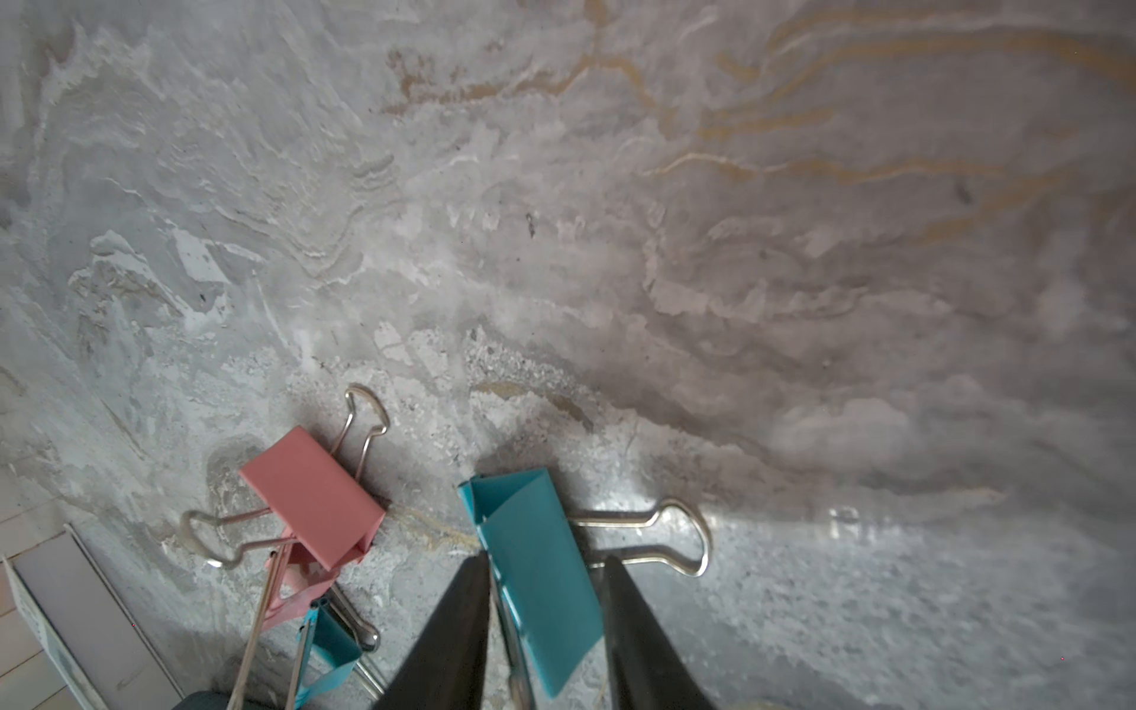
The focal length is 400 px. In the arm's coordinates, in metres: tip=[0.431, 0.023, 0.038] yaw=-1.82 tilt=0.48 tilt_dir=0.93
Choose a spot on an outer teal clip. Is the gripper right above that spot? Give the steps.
Outer teal clip: at (534, 591)
Spot straight below the gripper: (577, 526)
Error right in the image ≈ -0.007 m
Error up in the image ≈ -0.011 m
Image right, in the arm's axes = (cos(yaw), sin(yaw)) = (cos(-1.82), sin(-1.82)) = (-0.247, -0.969)
Image up, in the arm's axes = (-sin(yaw), cos(yaw)) = (0.969, -0.247)
Move = error right · image right + error up · image up = -0.007 · (-0.247, -0.969) + (-0.011) · (0.969, -0.247) = (-0.009, 0.009) m
Goal = tip + move = (0.431, 0.023) + (-0.009, 0.009) = (0.422, 0.032) m
Distance to move = √((-0.009)² + 0.009²) = 0.013 m
Lined up (within 0.02 m)? 0.013 < 0.02, so yes
